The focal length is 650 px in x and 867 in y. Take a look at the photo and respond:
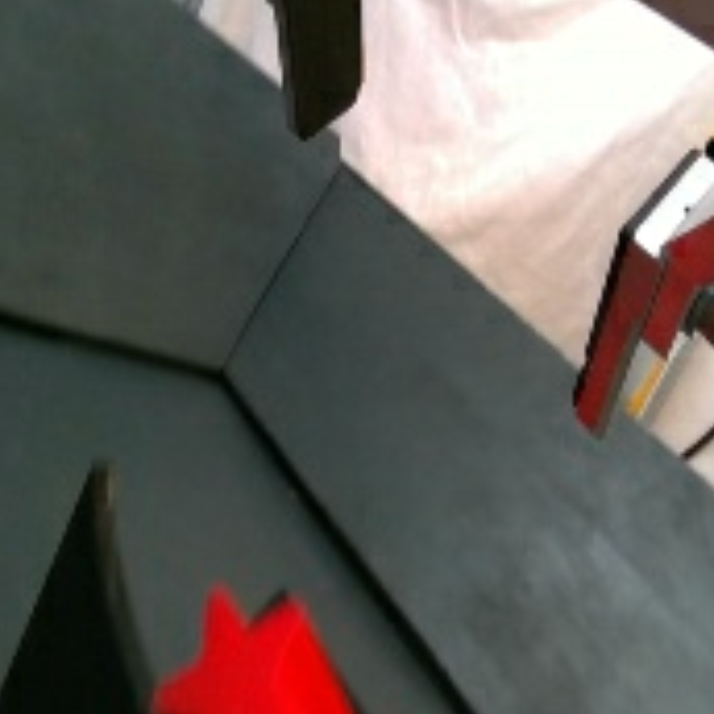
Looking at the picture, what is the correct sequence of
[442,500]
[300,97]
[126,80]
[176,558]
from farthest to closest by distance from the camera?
1. [126,80]
2. [442,500]
3. [176,558]
4. [300,97]

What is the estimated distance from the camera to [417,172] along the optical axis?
0.678m

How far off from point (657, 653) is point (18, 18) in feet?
1.489

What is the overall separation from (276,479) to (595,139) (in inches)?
14.80

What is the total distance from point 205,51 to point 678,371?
0.421 metres

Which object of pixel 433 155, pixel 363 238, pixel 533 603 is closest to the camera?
pixel 533 603

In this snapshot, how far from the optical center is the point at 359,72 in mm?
162

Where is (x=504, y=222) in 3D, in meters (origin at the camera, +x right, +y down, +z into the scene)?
(0.141, -0.097, 0.614)

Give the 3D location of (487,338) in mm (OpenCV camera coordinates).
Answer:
(99, -11, 485)

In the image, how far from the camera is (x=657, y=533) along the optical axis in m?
0.387

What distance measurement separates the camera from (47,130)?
395 mm

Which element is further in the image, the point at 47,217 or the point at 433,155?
the point at 433,155

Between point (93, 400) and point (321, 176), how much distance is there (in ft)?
0.975

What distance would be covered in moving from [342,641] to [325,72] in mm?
244

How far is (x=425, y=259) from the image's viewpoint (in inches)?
21.21

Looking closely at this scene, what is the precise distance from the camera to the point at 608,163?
0.571 m

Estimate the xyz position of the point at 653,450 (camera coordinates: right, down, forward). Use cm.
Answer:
(19.9, 4.7, 42.1)

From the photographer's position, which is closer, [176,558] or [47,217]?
[176,558]

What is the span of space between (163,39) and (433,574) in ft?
1.103

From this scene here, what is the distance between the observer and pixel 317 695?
164mm

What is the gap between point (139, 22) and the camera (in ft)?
1.504

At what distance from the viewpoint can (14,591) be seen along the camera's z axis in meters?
0.240
